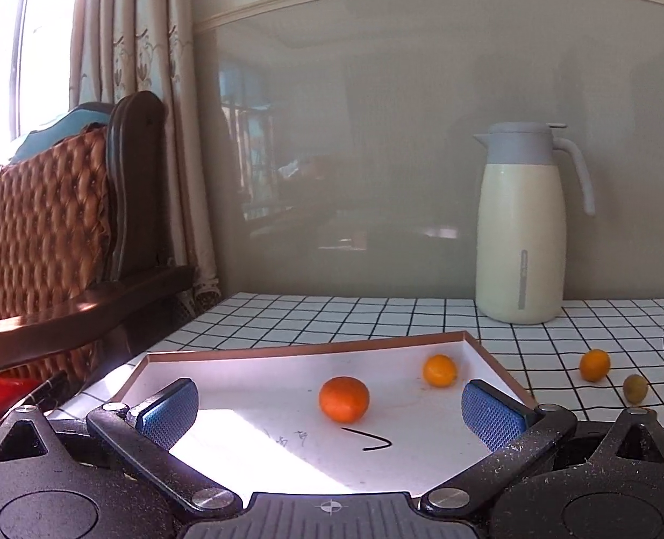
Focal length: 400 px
<question>Tell me the distance from the viewpoint to the spot at pixel (319,421).
1. 33.6 centimeters 2. 61.3 centimeters 3. 18.4 centimeters 4. 111.8 centimeters</question>
<answer>1.</answer>
<question>Tell me the distance from the viewpoint to the spot at pixel (275,72).
1. 67.5 centimeters 2. 102.0 centimeters 3. 44.7 centimeters 4. 154.2 centimeters</question>
<answer>1.</answer>
<question>Tell me the distance from the viewpoint to the spot at pixel (463,105).
1. 59.8 centimeters 2. 34.1 centimeters 3. 104.6 centimeters</question>
<answer>1.</answer>
<question>Tell me the distance from the viewpoint to the spot at pixel (273,419).
1. 16.6 centimeters 2. 34.2 centimeters</question>
<answer>2.</answer>
<question>Tell me the distance from the viewpoint to the spot at pixel (360,259).
1. 35.1 centimeters 2. 70.9 centimeters</question>
<answer>2.</answer>
